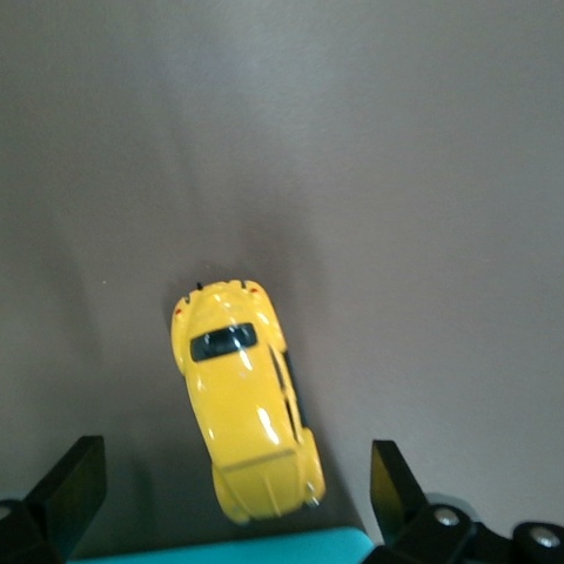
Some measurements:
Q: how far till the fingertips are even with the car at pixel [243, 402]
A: 12 millimetres
